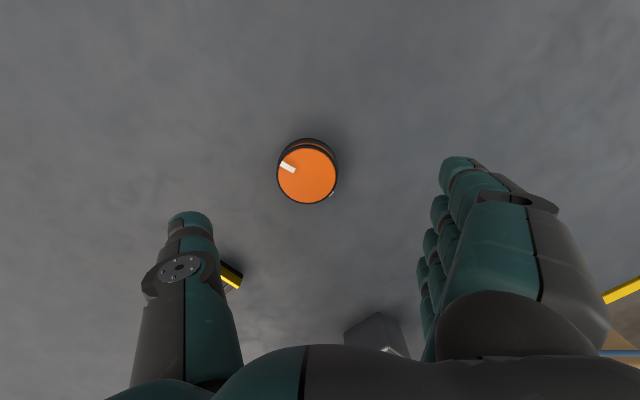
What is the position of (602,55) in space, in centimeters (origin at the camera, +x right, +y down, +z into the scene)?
(26.6, -13.6, 21.1)

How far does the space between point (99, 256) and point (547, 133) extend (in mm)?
575

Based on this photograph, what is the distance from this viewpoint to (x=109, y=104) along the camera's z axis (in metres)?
0.23

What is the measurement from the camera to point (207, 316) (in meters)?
0.09

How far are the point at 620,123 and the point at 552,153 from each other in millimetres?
66

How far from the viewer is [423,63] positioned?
8.42 inches

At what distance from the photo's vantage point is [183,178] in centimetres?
26.3

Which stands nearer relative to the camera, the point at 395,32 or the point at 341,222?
the point at 395,32

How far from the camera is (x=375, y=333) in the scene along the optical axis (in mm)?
333

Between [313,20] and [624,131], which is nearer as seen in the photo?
[313,20]

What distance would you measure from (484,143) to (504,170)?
45mm

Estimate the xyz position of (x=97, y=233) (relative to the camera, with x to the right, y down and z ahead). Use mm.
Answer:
(-292, 44, 295)

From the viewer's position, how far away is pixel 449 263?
11.5cm

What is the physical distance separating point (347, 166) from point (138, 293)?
0.37 meters

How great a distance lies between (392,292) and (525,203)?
28.8 centimetres

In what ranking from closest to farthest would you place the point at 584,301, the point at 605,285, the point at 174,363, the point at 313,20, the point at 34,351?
the point at 584,301
the point at 174,363
the point at 313,20
the point at 605,285
the point at 34,351

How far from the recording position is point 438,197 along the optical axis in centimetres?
16.2

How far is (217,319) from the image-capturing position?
0.09m

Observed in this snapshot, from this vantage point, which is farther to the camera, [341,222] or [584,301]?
[341,222]

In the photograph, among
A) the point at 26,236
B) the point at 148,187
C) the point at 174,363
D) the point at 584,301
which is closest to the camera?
the point at 584,301

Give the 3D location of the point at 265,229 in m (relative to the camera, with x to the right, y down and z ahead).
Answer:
(-0.071, 0.038, 0.293)

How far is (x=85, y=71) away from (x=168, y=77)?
0.257 ft

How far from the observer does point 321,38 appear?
205 millimetres
